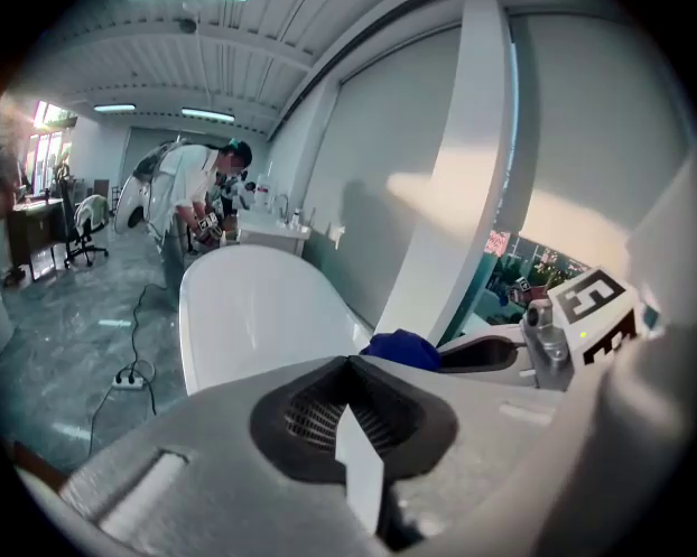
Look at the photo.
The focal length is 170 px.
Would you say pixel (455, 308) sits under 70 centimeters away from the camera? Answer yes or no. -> yes
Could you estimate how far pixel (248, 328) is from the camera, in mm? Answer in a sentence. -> Pixel (248, 328) sits 748 millimeters from the camera.
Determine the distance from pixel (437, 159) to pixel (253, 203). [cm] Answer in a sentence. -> As the crow flies, pixel (437, 159) to pixel (253, 203) is 272.3 centimeters.
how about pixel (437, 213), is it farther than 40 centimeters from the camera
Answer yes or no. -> yes
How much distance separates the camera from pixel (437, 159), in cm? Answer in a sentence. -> The distance from the camera to pixel (437, 159) is 46.7 centimeters.
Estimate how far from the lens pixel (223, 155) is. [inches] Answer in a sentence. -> The range from the camera to pixel (223, 155) is 31.8 inches.
